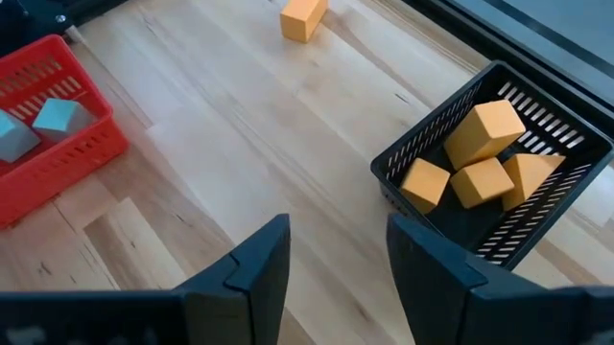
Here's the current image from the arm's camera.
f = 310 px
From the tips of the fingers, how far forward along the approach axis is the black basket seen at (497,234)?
About 0.121m.
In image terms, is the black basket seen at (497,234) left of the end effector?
No.
